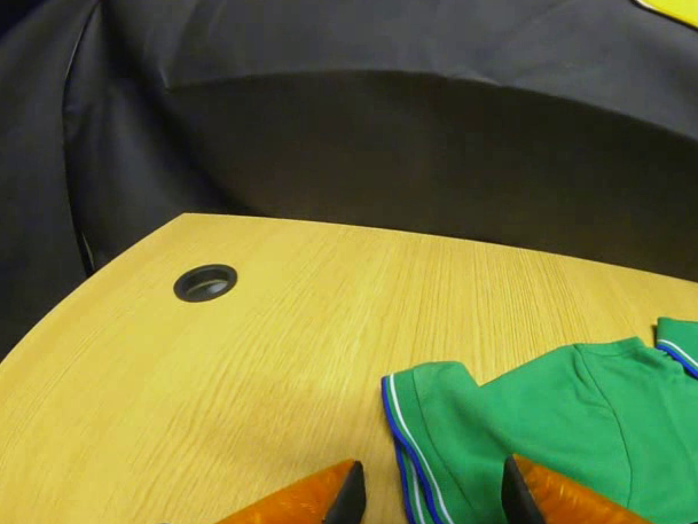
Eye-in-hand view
In the comparison between the spot at x=194, y=281 and the spot at x=467, y=249, the closer to the camera is the spot at x=194, y=281.
The range from the camera to the spot at x=510, y=180 is 31.1 cm.
In this photo, of the spot at x=624, y=209 and the spot at x=193, y=360, the one closer to the camera is the spot at x=193, y=360.
